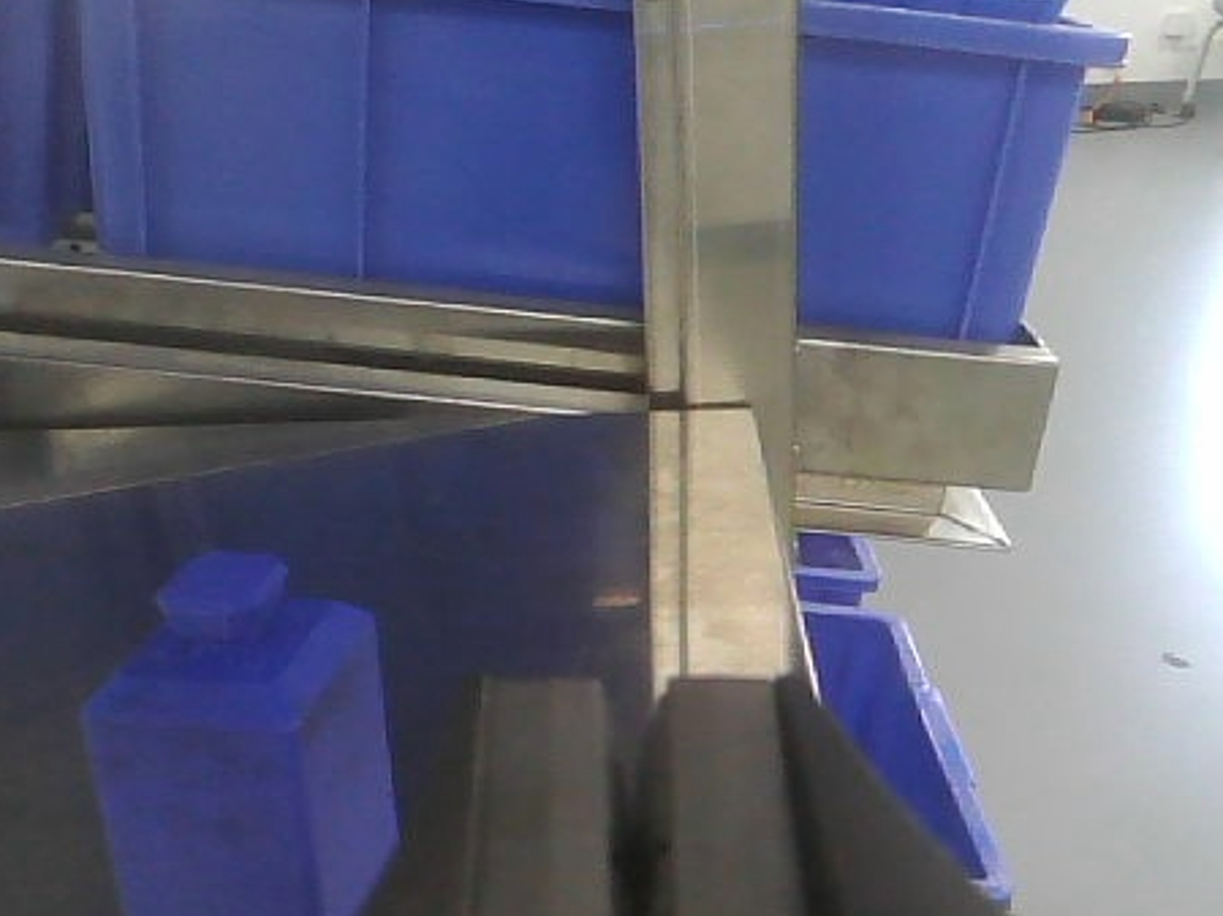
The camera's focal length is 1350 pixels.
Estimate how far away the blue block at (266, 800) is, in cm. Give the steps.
Actual size ≈ 5.2 cm
Edges: (105, 818), (389, 787)
Size in the image = √((389 - 105)² + (818 - 787)²) = 286 px
Distance = focal length · actual size / size in the image = 1350 · 5.2 / 286 = 24.5 cm
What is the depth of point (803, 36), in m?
0.579
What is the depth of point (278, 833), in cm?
27.4
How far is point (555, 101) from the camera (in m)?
0.608
